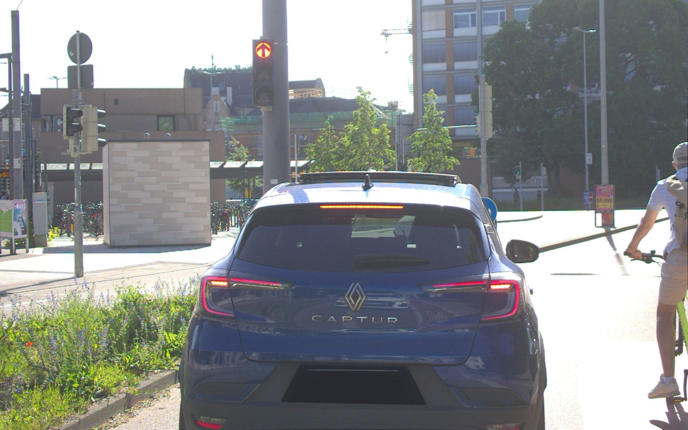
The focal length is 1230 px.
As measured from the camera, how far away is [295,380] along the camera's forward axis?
5.65 metres

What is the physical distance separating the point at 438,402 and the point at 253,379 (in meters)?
0.84

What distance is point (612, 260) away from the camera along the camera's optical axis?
24.2 meters

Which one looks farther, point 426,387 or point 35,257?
point 35,257

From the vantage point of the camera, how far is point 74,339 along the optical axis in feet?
33.0

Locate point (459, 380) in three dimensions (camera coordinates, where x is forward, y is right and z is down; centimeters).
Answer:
(550, 53, 75)

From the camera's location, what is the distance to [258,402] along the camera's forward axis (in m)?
5.62

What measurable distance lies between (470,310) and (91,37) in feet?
61.2

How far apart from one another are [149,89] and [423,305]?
6623 cm

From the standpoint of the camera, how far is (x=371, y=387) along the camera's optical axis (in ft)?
18.3

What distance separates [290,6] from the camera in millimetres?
14943

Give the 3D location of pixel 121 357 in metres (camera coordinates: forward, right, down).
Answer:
(9.08, -1.63, 1.08)

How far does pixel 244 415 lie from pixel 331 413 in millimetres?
406

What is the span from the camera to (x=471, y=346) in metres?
5.54

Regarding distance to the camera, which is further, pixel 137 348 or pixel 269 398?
pixel 137 348

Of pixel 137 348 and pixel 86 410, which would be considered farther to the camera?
pixel 137 348

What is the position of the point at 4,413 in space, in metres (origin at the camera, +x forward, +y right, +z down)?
(7.56, -2.07, 1.24)

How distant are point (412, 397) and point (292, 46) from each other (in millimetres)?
9973

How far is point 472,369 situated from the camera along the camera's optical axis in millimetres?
5490

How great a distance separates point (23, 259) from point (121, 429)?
19653 millimetres

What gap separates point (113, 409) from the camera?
26.0 feet

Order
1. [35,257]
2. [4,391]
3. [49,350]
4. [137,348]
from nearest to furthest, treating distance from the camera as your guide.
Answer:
[4,391], [49,350], [137,348], [35,257]

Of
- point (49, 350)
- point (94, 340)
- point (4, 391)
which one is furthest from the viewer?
point (94, 340)
